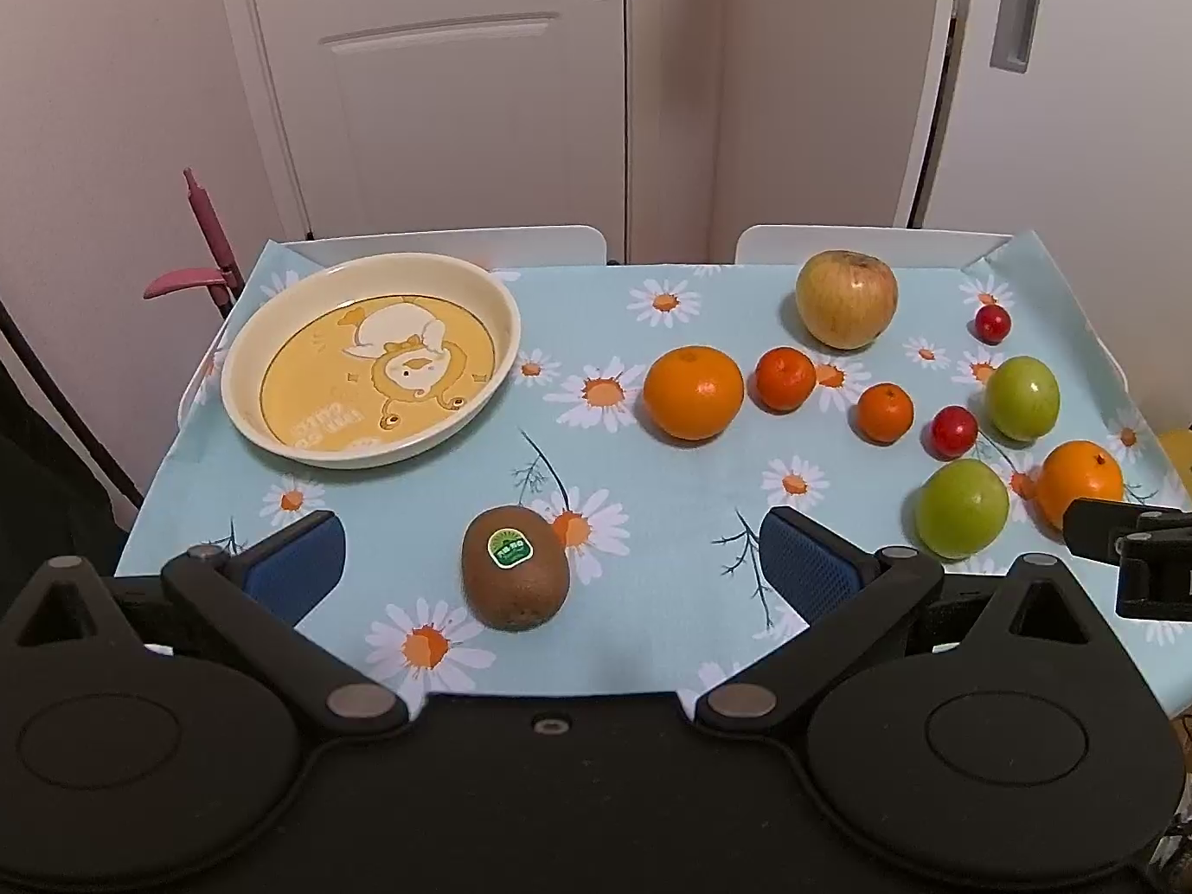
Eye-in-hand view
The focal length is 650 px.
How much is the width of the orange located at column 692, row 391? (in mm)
58 millimetres
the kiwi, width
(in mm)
49 millimetres
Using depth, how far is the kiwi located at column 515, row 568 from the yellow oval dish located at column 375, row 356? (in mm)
214 millimetres
